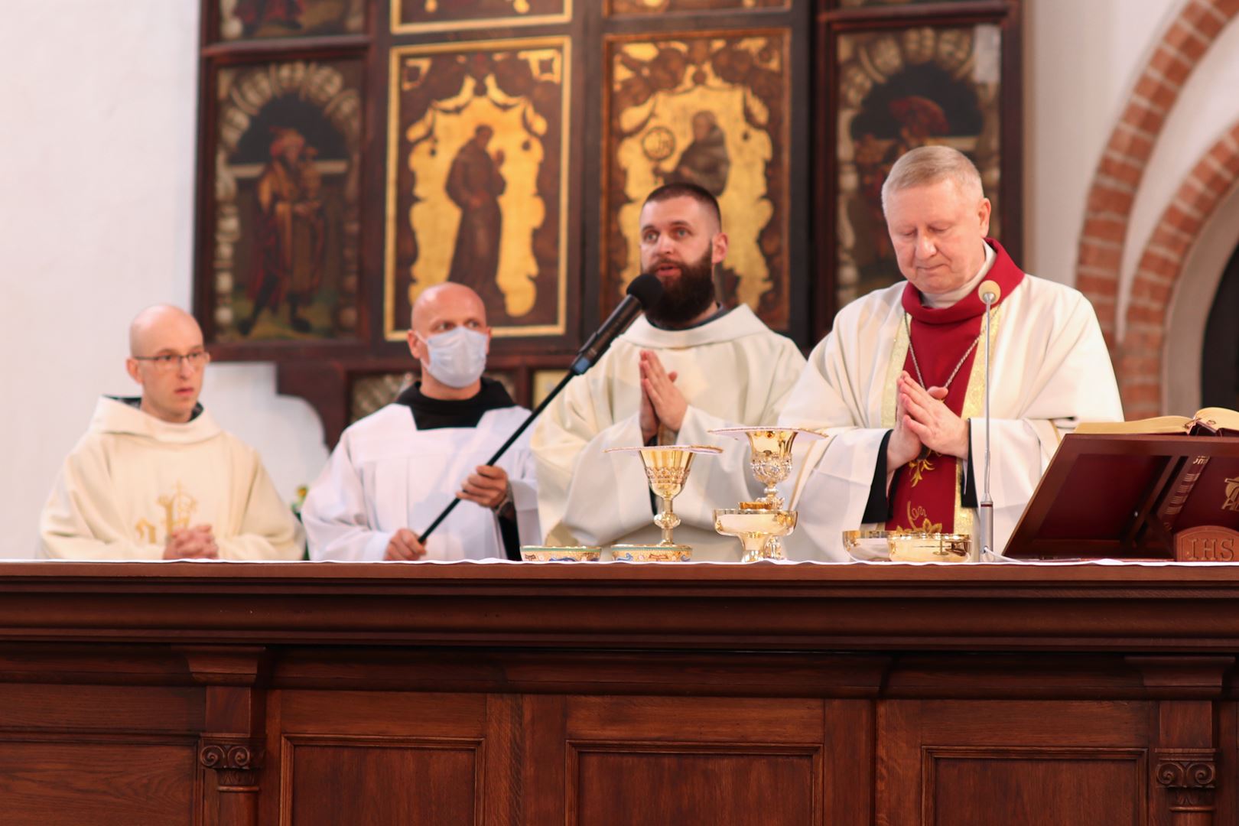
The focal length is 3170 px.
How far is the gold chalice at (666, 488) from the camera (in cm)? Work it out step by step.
Edges: (665, 445), (665, 561)
Actual size parallel to the image plane ≈ 23.3 cm
Apparent size = 561 − 445 = 116 px
Distance = focal length × actual size ÷ apparent size = 3170 × 23.3 ÷ 116 = 636.7 cm
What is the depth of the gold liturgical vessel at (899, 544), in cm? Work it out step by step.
Edges: (843, 544), (970, 549)
Actual size parallel to the image plane ≈ 23.3 cm
Apparent size = √((970 − 843)² + (549 − 544)²) = 127 px
Distance = focal length × actual size ÷ apparent size = 3170 × 23.3 ÷ 127 = 581.6 cm
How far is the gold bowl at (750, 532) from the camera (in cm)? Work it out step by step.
Edges: (714, 523), (795, 525)
Actual size parallel to the image plane ≈ 15.5 cm
Apparent size = √((795 − 714)² + (525 − 523)²) = 81 px
Distance = focal length × actual size ÷ apparent size = 3170 × 15.5 ÷ 81 = 606.6 cm
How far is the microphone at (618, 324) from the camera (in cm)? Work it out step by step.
Edges: (658, 278), (570, 368)
Actual size parallel to the image plane ≈ 31.3 cm
Apparent size = √((658 − 570)² + (368 − 278)²) = 126 px
Distance = focal length × actual size ÷ apparent size = 3170 × 31.3 ÷ 126 = 787.5 cm
